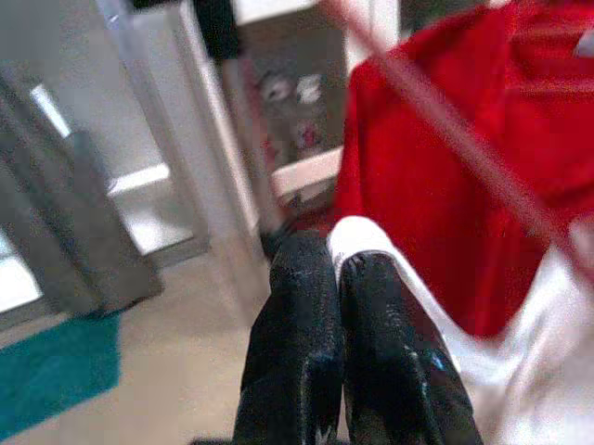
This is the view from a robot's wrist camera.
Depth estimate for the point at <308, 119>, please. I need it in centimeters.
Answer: approximately 95.5 centimeters
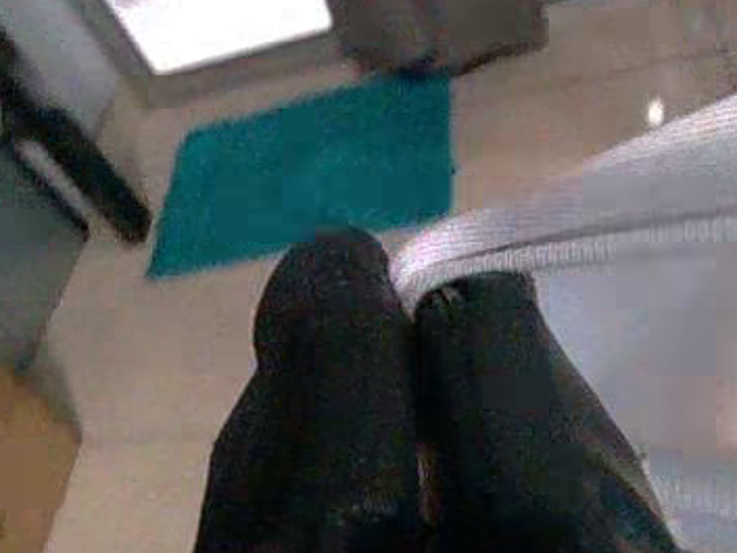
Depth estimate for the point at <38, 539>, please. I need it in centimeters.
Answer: approximately 111.5 centimeters
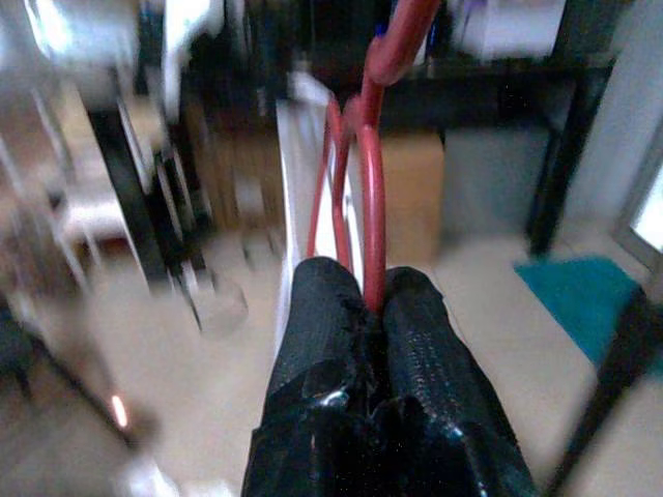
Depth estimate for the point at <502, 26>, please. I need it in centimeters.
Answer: approximately 104.4 centimeters
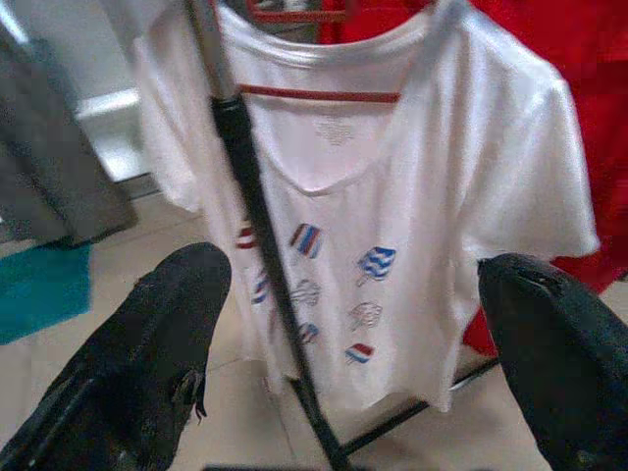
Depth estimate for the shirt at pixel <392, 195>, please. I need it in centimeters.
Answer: approximately 37.2 centimeters
